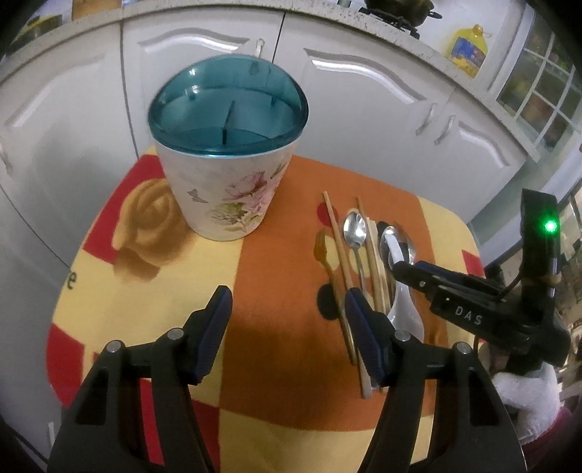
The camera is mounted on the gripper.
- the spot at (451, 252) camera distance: 0.290 meters
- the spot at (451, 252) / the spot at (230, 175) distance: 0.344 meters
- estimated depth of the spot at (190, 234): 0.211 meters
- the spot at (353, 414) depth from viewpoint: 0.147 meters
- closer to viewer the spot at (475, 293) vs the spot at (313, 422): the spot at (475, 293)
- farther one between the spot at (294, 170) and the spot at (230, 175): the spot at (294, 170)
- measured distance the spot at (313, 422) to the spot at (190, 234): 0.210 meters
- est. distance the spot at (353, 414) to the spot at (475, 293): 0.142 meters
